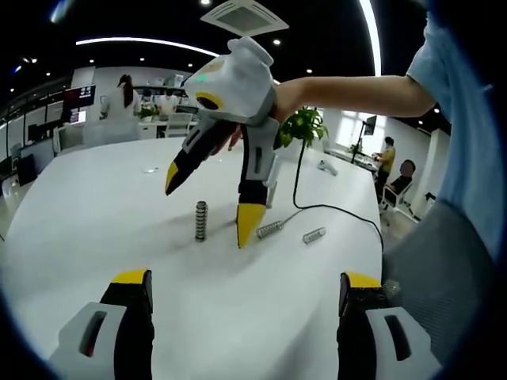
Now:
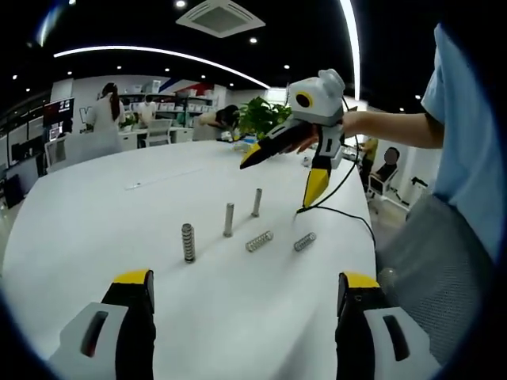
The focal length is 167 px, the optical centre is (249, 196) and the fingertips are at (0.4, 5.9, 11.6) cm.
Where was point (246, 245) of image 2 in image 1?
[257, 231]
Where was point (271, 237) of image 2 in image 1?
[281, 226]
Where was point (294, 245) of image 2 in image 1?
[303, 236]
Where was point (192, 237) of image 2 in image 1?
[205, 216]
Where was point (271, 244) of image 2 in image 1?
[281, 234]
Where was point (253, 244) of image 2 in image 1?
[263, 230]
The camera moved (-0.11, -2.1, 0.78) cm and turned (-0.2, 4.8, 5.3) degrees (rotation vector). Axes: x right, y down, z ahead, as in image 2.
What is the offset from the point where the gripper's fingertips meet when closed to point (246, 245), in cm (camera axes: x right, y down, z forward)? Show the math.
Match in image 1: (257, 231)
Lens distortion: too large to triangulate
Depth ≈ 24.3 cm
Right of the camera ≈ -0.4 cm
Down from the camera ≈ 7.4 cm
Offset = (right, down, depth) - fingertips = (-0.4, 7.4, 24.3) - (0.4, 5.9, 11.6) = (-0.8, 1.5, 12.7) cm
Would the fingertips close on that exact spot? no
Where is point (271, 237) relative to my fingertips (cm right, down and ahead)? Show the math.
Match in image 1: (281, 226)
Lens distortion: small
Corrected for the turn = (281, 226) rotated by (0.2, -4.8, -5.3) degrees = (269, 223)
Disparity in y = 223 - 237 = -14 px
Pixels from centre = 223 - 196 = 27 px
Depth = (focal length × move down - pixels from centre × move ahead) / disparity = (167 × (-2.1) - 27 × 0.78) / (-14) = (-350.7 - 21.06) / (-14) = -371.76 / (-14) = 26.6 cm
Right of the camera = (x - centre x) × depth / focal length = (271 - 249) × 26.6 / 167 = 3.5 cm
Down from the camera = (y - centre y) × depth / focal length = (237 - 196) × 26.6 / 167 = 6.5 cm
Offset = (right, down, depth) - fingertips = (3.5, 6.5, 26.6) - (0.4, 5.9, 11.6) = (3.1, 0.6, 15.0) cm
Would the fingertips close on that exact spot? no
